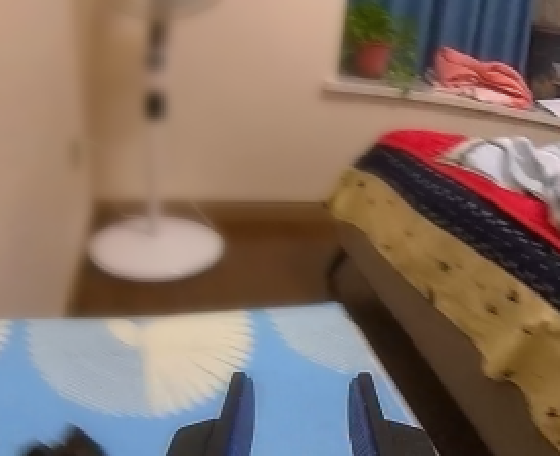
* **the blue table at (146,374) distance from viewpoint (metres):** 0.48
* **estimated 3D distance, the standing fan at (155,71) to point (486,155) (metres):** 0.82
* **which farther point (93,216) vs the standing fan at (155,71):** point (93,216)
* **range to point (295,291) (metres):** 1.30
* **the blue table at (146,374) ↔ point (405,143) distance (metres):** 0.79
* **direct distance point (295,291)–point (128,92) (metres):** 0.78
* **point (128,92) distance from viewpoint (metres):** 1.39
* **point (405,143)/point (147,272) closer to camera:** point (405,143)
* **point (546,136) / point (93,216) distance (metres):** 1.79
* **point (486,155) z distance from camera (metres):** 0.86
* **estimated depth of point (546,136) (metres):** 1.82
